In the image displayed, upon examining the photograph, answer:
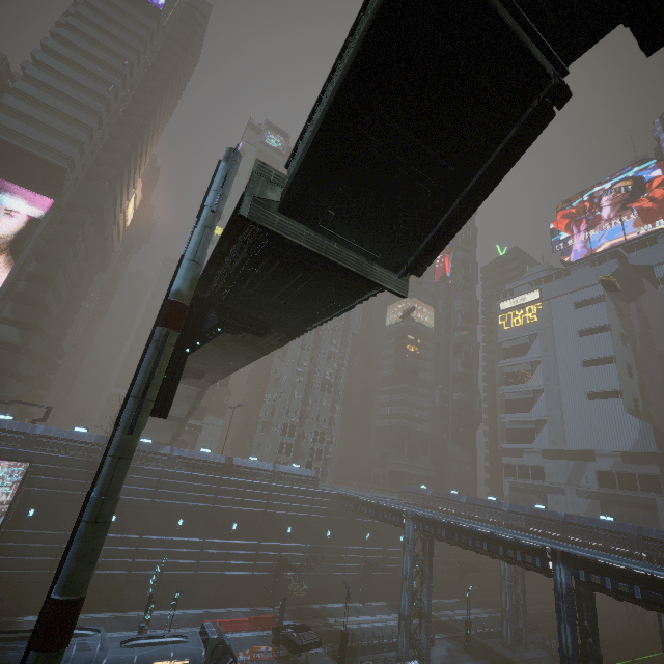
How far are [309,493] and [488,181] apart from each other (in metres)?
40.8

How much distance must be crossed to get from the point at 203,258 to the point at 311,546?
39.0 m

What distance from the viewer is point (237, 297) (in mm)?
13352

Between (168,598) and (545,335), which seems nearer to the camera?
(168,598)

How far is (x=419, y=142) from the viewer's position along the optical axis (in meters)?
8.15

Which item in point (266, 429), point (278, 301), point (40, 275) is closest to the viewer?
point (278, 301)

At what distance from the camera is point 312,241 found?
29.9 ft

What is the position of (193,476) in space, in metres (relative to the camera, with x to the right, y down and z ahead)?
(-14.64, 15.30, 35.09)

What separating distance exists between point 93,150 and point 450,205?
2424 inches

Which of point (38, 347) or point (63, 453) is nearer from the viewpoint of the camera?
point (63, 453)

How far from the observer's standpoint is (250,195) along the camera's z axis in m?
8.40

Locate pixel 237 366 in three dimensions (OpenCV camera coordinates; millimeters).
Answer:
(-6831, 2501, 23891)

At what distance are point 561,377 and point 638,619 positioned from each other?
122 feet

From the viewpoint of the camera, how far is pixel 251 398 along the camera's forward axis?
234 ft

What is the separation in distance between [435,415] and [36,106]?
280ft

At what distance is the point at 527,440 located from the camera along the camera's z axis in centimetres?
6500

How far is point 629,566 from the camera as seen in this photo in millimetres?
18281

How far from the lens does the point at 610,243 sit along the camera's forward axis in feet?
207

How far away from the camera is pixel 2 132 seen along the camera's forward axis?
41.0 meters

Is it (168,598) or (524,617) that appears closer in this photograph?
(168,598)

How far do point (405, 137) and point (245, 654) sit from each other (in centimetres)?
3663

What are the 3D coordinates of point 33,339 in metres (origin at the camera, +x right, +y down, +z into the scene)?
(-37.96, 0.99, 42.25)

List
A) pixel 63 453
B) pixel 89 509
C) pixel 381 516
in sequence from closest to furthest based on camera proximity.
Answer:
pixel 89 509 → pixel 63 453 → pixel 381 516
